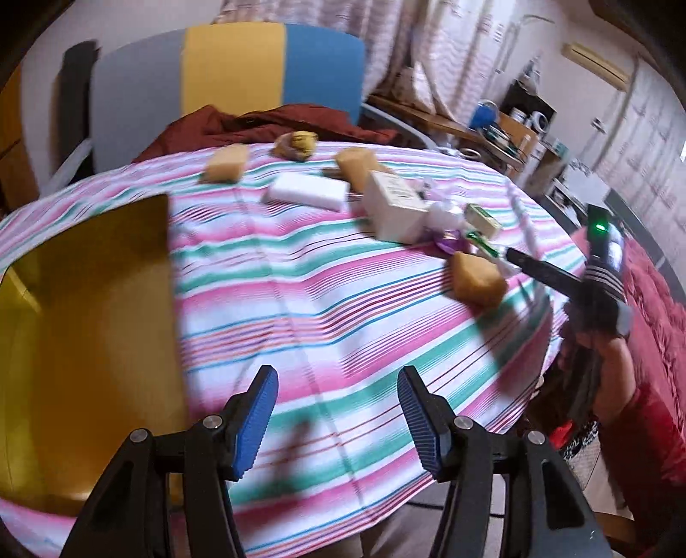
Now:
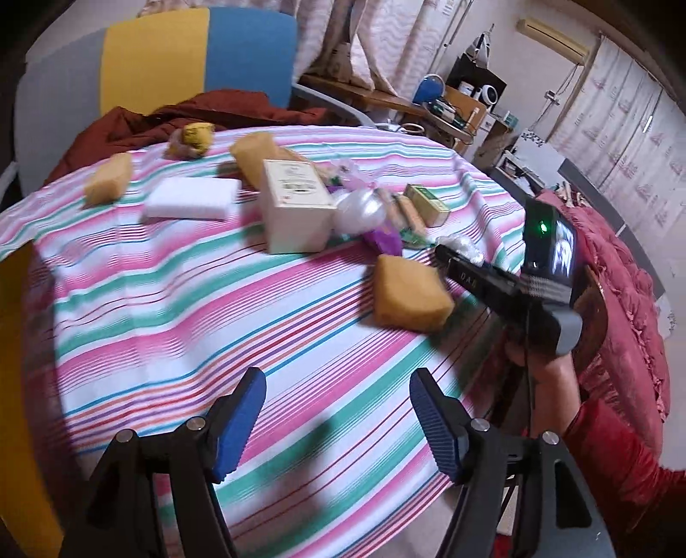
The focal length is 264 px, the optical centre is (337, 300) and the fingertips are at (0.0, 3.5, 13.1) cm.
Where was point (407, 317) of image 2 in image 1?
[478, 294]
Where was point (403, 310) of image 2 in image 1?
[475, 288]
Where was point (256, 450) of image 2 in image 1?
[370, 372]
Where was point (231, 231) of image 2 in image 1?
[346, 220]
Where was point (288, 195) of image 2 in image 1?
[396, 198]
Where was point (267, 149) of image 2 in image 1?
[369, 162]
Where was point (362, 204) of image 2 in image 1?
[444, 212]
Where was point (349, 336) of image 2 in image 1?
[436, 302]
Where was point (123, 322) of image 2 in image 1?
[261, 269]
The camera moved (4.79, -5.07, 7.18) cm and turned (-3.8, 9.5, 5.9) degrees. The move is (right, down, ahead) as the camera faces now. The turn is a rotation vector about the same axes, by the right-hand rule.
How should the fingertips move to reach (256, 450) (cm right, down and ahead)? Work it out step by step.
In image 1: (370, 372)
Lens distortion: too large to triangulate
Depth by eye ≈ 13.4 cm
Right of the camera ≈ -4.8 cm
Down from the camera ≈ 9.0 cm
From the fingertips = (right, down, depth) − fingertips = (-4.8, 9.0, 13.4) − (0.0, 3.5, 13.1) = (-4.8, 5.5, 0.3) cm
Between the fingers? no
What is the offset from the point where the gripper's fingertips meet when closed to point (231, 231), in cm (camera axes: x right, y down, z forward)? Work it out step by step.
In image 1: (346, 220)
Lens distortion: too large to triangulate
Depth by eye ≈ 23.0 cm
Right of the camera ≈ -10.0 cm
Down from the camera ≈ -6.5 cm
From the fingertips = (right, down, depth) − fingertips = (-10.0, -6.5, 23.0) − (0.0, 3.5, 13.1) = (-10.0, -10.0, 9.9) cm
Between the fingers? no
